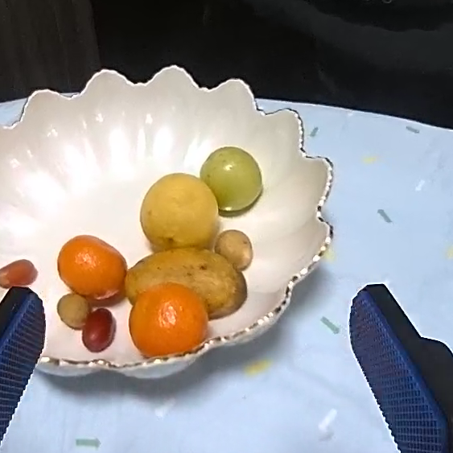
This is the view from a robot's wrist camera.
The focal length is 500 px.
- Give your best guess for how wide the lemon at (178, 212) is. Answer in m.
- about 0.05 m
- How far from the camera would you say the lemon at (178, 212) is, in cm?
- about 32 cm
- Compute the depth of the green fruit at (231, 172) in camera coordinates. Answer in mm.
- about 361 mm
